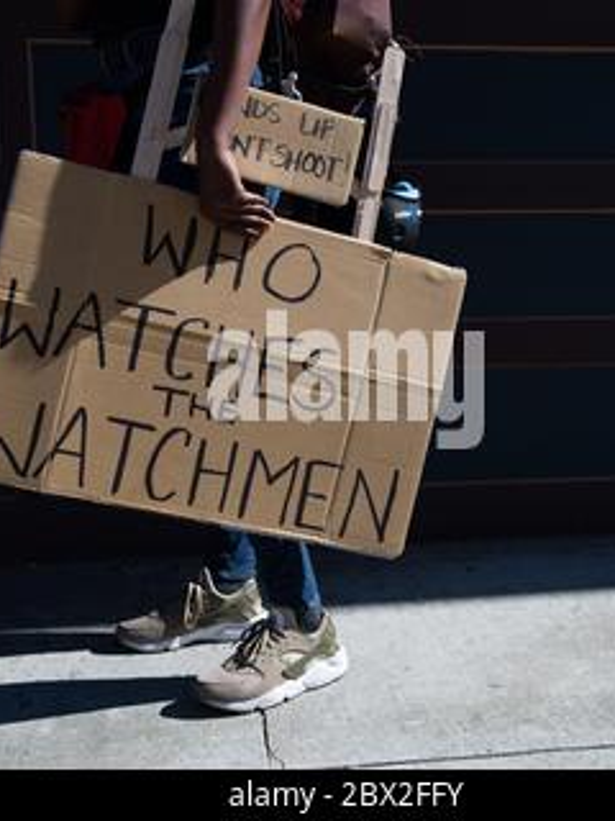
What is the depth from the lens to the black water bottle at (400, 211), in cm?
244.5
